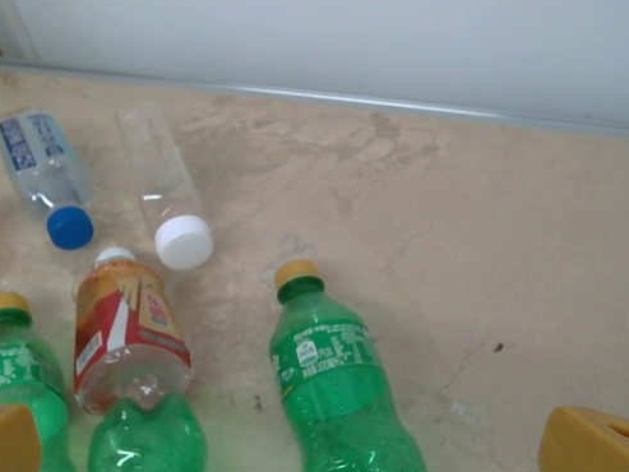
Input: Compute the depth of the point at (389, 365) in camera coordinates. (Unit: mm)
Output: ~330mm.
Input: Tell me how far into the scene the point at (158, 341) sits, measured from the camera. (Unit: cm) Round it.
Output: ~28cm.
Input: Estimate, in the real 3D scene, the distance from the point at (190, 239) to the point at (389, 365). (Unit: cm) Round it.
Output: ~16cm.
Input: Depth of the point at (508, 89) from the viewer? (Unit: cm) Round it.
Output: ~57cm.
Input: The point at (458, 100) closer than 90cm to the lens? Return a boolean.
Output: True
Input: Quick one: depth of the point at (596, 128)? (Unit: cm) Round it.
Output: ~50cm.
